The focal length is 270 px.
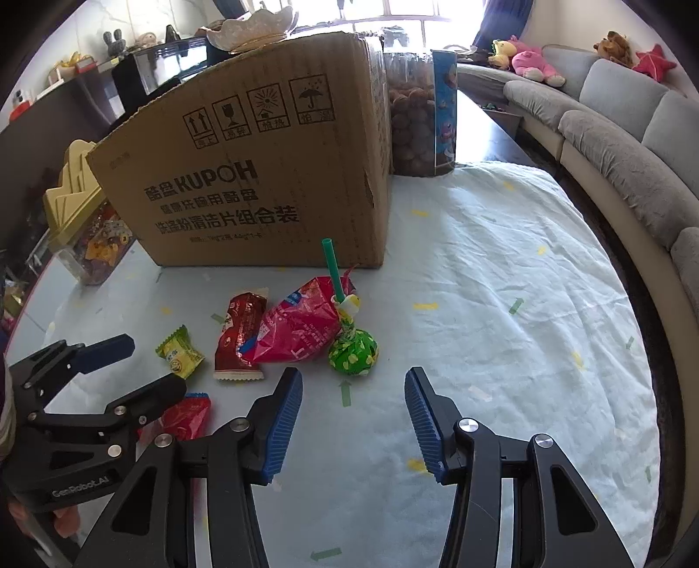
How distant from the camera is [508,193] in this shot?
8.77 inches

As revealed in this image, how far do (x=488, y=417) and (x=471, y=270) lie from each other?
0.100 m

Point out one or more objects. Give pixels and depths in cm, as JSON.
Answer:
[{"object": "green lollipop", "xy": [353, 352], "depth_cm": 12.9}]

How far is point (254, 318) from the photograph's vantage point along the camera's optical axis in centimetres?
15.7

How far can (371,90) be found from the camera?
0.308ft

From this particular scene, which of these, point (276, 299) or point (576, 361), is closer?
point (576, 361)

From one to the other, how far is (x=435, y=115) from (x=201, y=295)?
0.872 ft

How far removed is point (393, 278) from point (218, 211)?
12.7 centimetres

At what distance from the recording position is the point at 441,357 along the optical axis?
142 mm

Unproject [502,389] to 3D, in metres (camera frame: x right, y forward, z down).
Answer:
(0.080, 0.124, 0.048)

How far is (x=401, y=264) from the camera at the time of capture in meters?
0.186

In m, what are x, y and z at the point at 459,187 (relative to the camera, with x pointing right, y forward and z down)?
(0.105, 0.236, -0.112)

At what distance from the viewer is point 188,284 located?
0.207 m

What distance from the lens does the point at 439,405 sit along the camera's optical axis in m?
0.088

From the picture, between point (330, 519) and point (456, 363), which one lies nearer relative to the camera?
point (330, 519)

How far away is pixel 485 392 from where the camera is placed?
12.5 centimetres

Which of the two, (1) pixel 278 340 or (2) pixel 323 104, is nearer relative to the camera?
(2) pixel 323 104

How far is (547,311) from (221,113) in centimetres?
22.3
